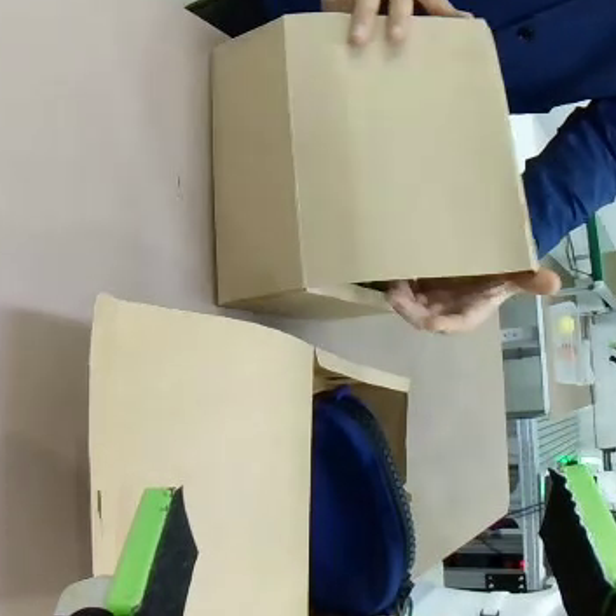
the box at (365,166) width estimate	254mm
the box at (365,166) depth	495mm
